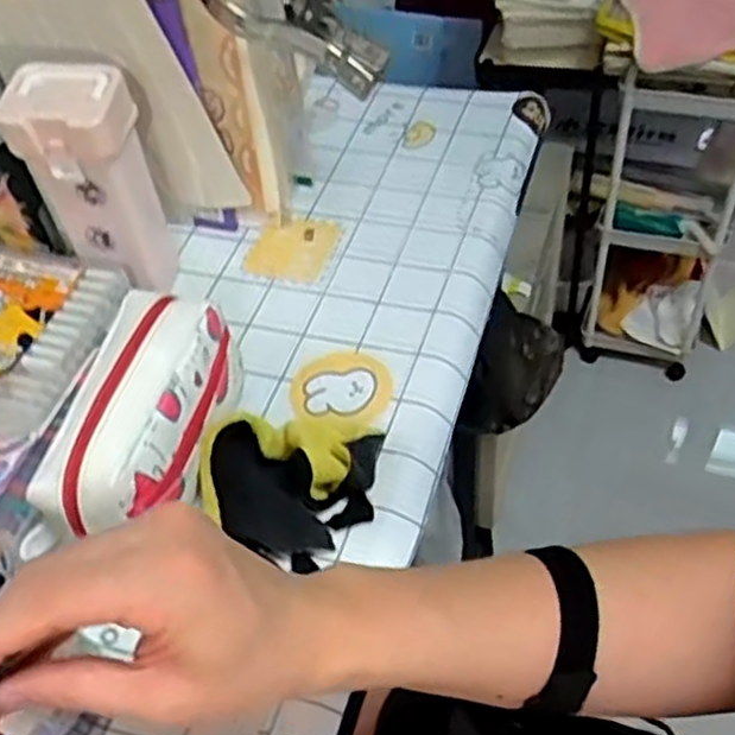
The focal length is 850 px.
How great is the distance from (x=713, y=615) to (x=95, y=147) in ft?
1.676

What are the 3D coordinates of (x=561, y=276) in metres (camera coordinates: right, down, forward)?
(0.375, -0.169, 1.668)

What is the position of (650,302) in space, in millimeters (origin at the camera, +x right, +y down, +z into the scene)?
(548, -120, 1656)

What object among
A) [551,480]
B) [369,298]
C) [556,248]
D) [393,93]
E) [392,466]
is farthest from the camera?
[551,480]

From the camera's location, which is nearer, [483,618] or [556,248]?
[483,618]

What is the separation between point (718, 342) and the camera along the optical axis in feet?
5.900

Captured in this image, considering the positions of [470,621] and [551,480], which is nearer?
[470,621]

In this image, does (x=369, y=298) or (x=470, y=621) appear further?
(x=369, y=298)

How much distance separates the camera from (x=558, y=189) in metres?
1.551

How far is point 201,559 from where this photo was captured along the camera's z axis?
309 mm

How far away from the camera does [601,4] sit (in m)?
1.311

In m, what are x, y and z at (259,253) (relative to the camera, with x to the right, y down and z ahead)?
(-0.095, -0.097, 0.781)

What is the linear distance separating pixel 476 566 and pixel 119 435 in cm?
26.0

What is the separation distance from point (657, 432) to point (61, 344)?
148.3 centimetres

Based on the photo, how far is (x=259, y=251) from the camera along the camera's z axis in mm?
781

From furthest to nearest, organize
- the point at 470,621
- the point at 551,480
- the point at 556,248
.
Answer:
the point at 551,480 → the point at 556,248 → the point at 470,621

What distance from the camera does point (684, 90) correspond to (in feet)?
4.251

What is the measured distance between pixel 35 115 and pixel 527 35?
902mm

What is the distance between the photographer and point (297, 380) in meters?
0.673

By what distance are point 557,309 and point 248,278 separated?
1054 millimetres

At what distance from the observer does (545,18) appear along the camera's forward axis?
1.318 metres

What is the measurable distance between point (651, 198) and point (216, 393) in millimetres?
1089

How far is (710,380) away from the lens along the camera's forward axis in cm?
179.4
